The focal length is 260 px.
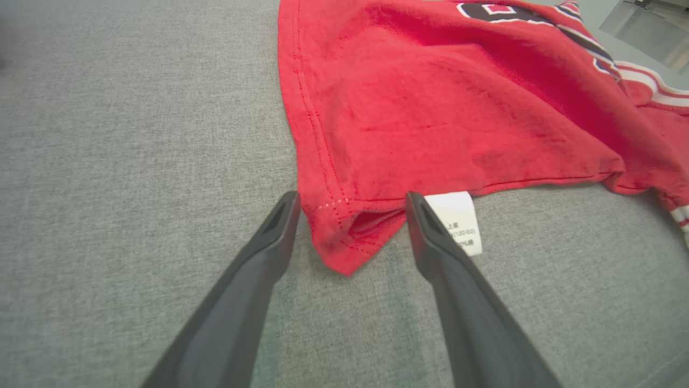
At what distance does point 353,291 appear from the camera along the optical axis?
112mm

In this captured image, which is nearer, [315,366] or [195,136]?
[315,366]

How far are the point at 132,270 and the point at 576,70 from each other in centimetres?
25.0

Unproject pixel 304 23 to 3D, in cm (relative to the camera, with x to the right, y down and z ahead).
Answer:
(-2.8, -12.3, 19.6)

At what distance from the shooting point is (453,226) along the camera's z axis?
0.394ft

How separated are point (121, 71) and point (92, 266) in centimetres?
13.0

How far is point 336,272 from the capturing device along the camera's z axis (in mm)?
115

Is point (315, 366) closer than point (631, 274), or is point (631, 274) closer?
point (315, 366)

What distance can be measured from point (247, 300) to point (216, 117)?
11.9 cm

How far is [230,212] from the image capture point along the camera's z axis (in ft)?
0.40

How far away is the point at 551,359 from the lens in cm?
11.1

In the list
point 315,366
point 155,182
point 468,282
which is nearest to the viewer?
point 468,282

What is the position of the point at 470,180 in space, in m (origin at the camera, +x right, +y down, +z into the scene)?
(0.066, -0.003, 0.136)

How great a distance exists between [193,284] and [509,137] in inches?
6.97

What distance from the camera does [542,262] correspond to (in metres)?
0.13

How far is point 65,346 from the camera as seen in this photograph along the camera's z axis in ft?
0.29

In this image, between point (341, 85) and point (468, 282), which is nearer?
point (468, 282)

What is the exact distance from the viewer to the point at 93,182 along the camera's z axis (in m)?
0.12

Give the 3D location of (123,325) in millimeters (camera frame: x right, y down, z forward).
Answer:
(-81, 51, 94)

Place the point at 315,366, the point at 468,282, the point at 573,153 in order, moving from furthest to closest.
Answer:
the point at 573,153, the point at 315,366, the point at 468,282

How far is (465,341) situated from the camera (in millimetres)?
60

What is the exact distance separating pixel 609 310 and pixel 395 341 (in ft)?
0.38

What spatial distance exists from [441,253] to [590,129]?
0.529 ft
